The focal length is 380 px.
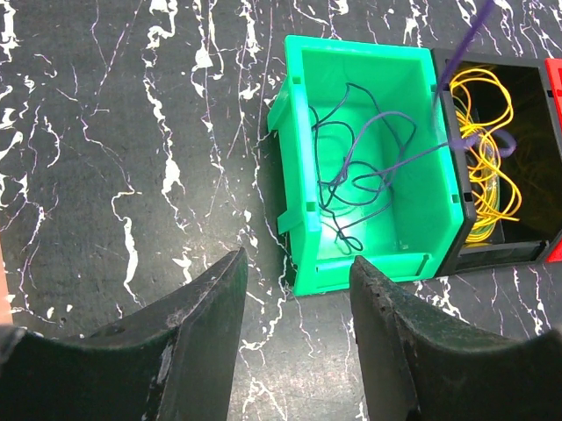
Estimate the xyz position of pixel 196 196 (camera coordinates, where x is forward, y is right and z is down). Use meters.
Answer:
(0.307, -0.067, -0.012)

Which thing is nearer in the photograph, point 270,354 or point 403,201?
point 270,354

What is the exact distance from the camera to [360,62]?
286 millimetres

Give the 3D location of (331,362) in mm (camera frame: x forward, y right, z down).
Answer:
(303, 41, 123)

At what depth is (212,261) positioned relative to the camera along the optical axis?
0.30 meters

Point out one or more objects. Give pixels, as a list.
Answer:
- purple strand (463, 44)

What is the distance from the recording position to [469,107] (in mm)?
351

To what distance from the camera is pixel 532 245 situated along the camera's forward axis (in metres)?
0.32

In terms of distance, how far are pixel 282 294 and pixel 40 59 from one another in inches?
10.36

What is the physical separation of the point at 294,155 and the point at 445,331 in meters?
0.22

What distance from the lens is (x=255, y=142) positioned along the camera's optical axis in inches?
12.93

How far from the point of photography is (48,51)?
30.5 centimetres

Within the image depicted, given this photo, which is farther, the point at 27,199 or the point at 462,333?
the point at 27,199

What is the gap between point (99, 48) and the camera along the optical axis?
315mm

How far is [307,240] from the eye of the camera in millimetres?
243

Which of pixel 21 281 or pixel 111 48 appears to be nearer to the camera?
pixel 21 281

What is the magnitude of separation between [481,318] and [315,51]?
0.28m

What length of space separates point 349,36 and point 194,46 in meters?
0.15
